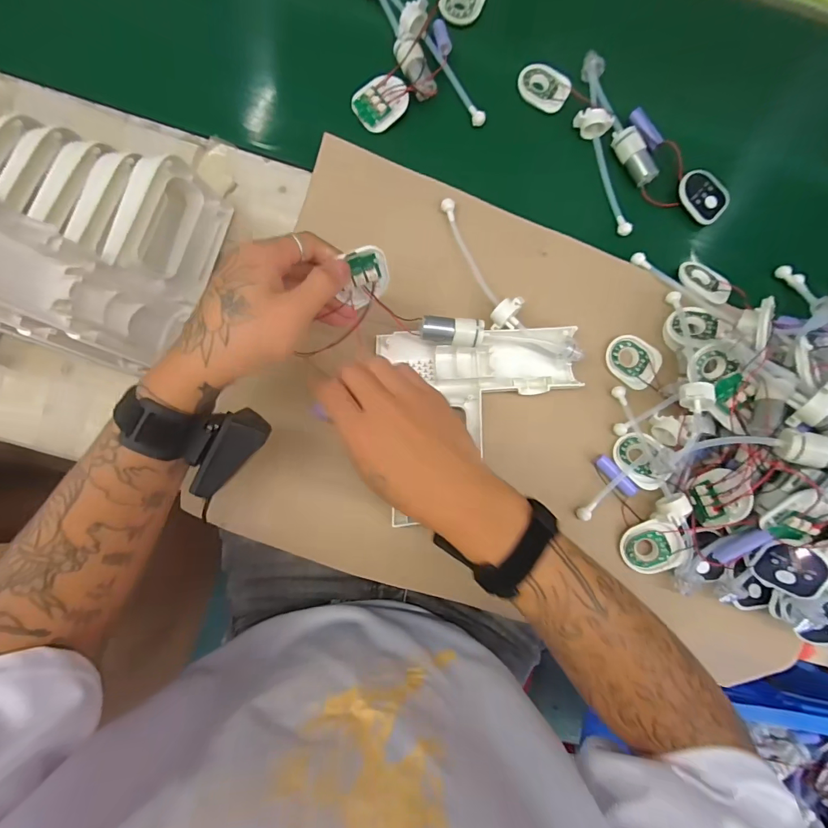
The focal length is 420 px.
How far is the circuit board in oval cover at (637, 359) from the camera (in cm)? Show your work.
Edges: (607, 345), (656, 377)
Physical span ≈ 6.1 cm
Span in pixels = √((656 - 607)² + (377 - 345)²) = 59 px
Depth = focal length × physical span / span in pixels = 420 × 6.1 / 59 = 43.4 cm
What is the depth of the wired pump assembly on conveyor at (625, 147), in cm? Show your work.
Edges: (546, 65), (702, 226)
Physical span ≈ 25.4 cm
Span in pixels = √((702 - 546)² + (226 - 65)²) = 224 px
Depth = focal length × physical span / span in pixels = 420 × 25.4 / 224 = 47.6 cm
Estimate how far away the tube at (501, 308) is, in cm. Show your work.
Edges: (452, 199), (509, 330)
Physical span ≈ 14.4 cm
Span in pixels = √((509 - 452)² + (330 - 199)²) = 143 px
Depth = focal length × physical span / span in pixels = 420 × 14.4 / 143 = 42.3 cm
